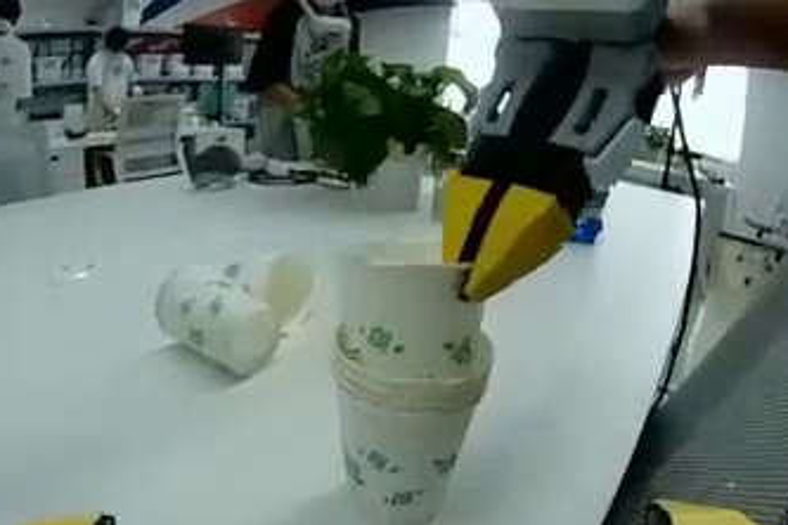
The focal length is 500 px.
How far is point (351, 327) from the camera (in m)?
0.204
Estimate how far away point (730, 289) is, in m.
3.014
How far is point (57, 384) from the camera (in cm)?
32.1
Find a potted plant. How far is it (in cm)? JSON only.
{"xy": [379, 119], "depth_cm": 83.1}
